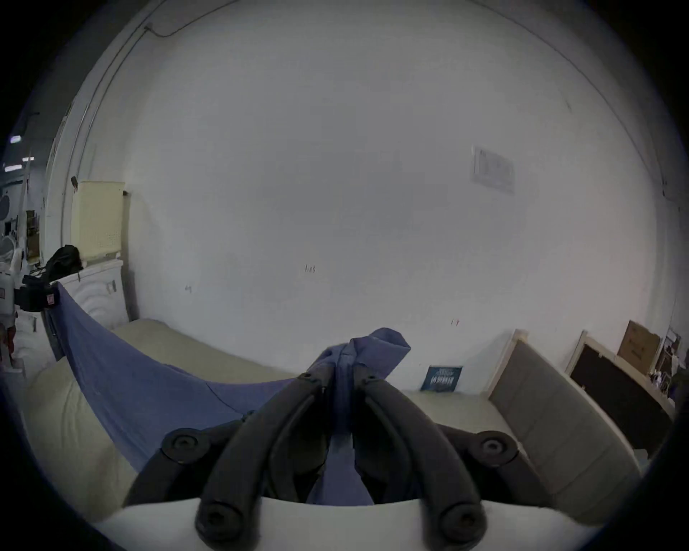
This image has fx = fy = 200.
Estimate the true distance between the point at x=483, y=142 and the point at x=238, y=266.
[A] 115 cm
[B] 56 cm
[A]
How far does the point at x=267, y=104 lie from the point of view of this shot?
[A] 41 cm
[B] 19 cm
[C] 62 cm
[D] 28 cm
[C]
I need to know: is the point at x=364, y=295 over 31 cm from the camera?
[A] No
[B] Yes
[B]
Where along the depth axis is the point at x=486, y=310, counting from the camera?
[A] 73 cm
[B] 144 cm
[A]
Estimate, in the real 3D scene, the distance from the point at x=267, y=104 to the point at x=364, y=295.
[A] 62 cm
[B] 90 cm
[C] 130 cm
[B]
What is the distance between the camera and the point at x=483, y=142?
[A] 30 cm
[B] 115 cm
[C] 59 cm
[C]
